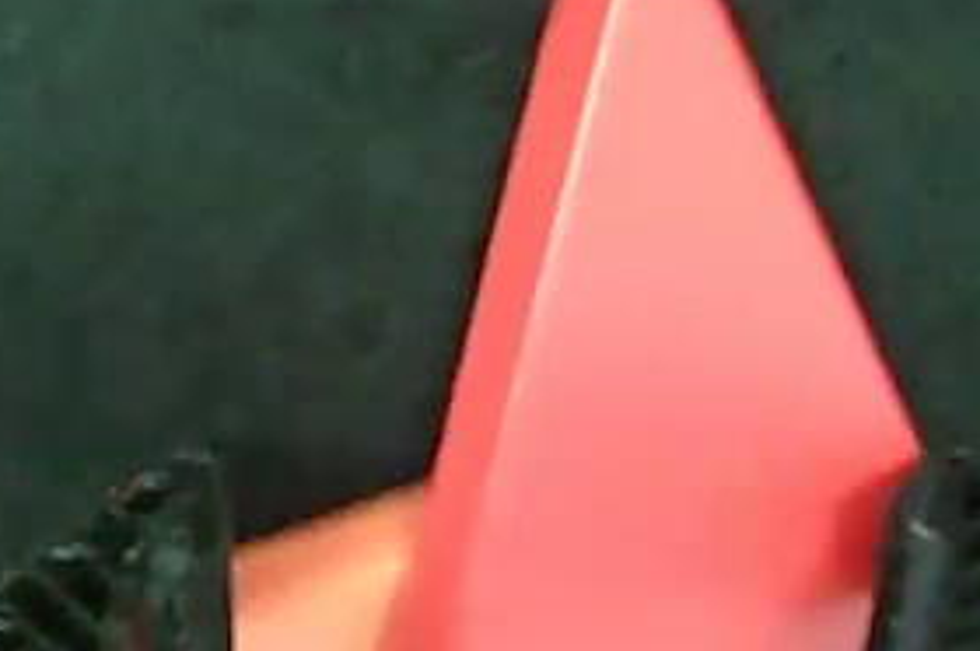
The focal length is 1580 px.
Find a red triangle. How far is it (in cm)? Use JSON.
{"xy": [628, 624], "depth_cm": 12.2}
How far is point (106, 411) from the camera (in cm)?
12.3
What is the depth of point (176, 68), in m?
0.111
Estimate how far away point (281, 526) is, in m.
0.128
